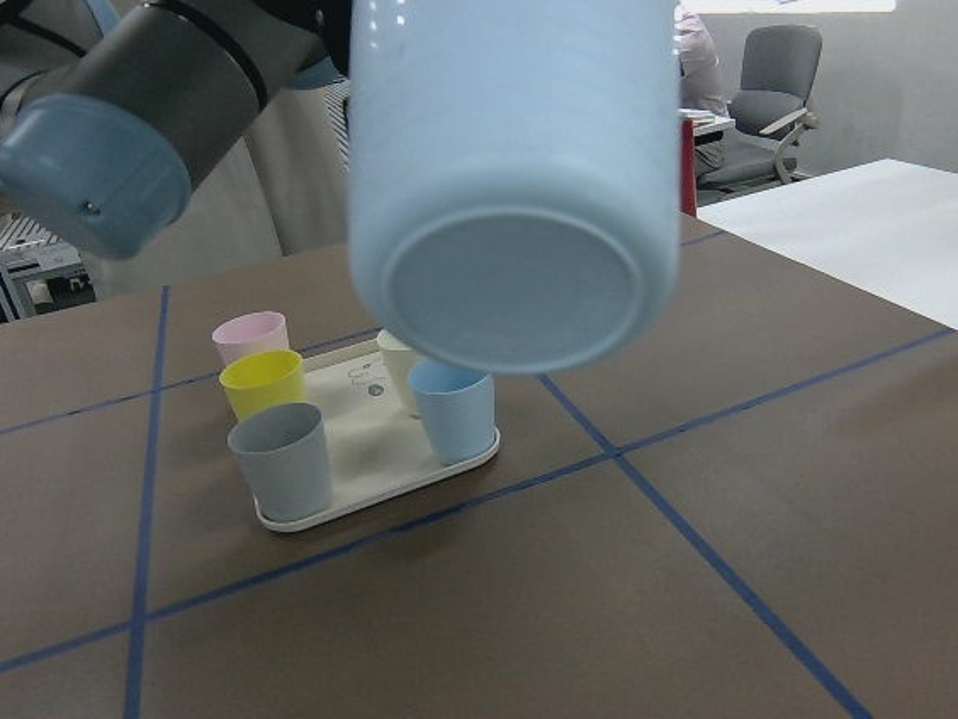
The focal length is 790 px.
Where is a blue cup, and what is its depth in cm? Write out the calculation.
Position in the image: (454, 396)
Edges: (422, 418), (492, 394)
Size in pixels = sqrt((492 - 422)**2 + (418 - 394)**2) = 74 px
Physical size ~ 6.6 cm
Distance = focal length * physical size / size in pixels = 790 * 6.6 / 74 = 70.5 cm
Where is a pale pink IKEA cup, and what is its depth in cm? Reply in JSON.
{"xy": [255, 332], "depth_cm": 88.1}
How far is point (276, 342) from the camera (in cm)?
83.7
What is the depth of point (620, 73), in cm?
17.2
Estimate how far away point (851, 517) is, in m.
0.58
